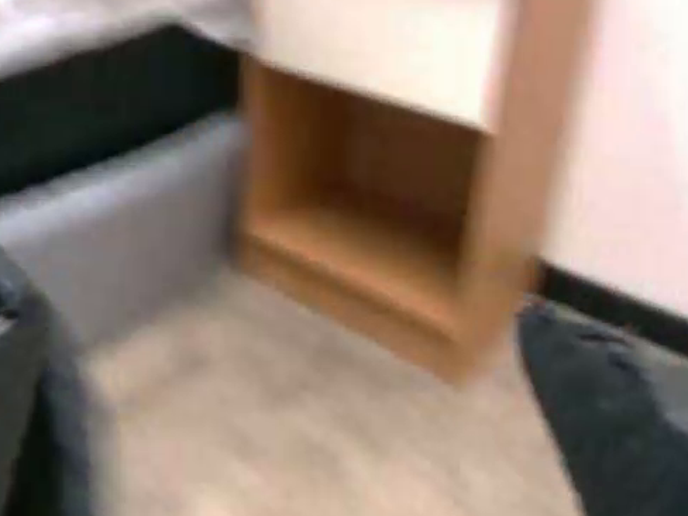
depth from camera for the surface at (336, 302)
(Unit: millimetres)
Around 1057 millimetres
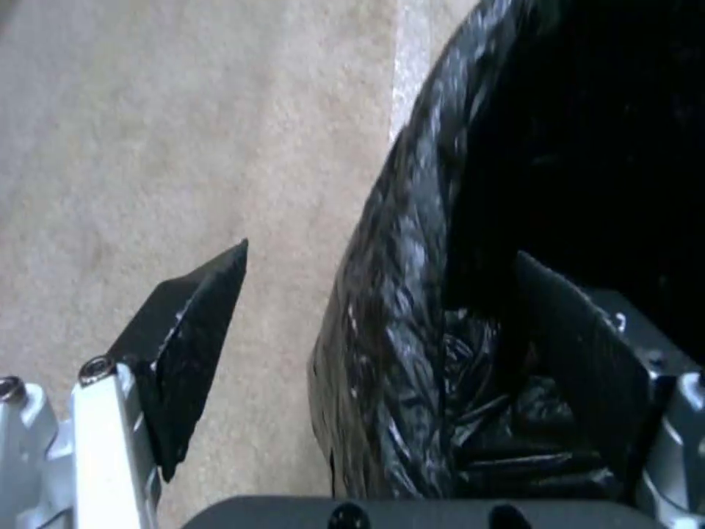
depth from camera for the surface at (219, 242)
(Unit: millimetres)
Around 364 millimetres
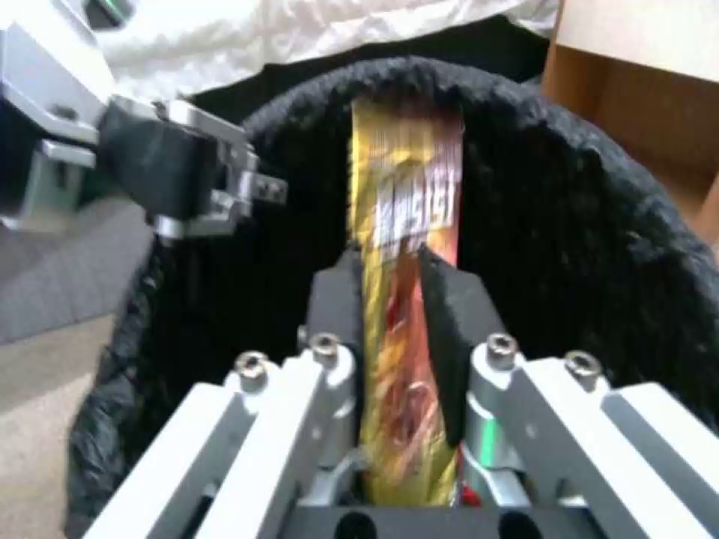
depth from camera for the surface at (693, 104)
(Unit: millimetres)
Around 855 millimetres
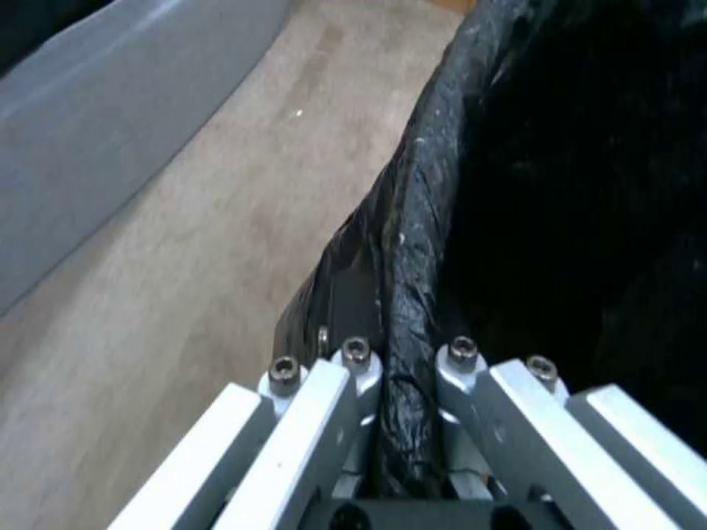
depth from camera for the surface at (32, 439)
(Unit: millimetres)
Around 385 millimetres
